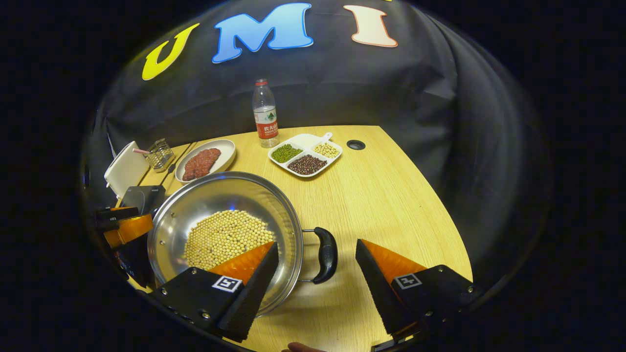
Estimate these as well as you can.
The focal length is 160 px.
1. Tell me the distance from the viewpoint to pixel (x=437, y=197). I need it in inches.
approx. 10.9 inches
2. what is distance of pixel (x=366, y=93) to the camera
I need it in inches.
approx. 17.1 inches
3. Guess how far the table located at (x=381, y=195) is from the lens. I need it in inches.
approx. 11.5 inches
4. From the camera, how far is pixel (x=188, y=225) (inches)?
approx. 8.7 inches
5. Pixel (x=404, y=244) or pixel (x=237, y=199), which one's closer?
pixel (x=404, y=244)
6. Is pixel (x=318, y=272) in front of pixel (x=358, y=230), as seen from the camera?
yes
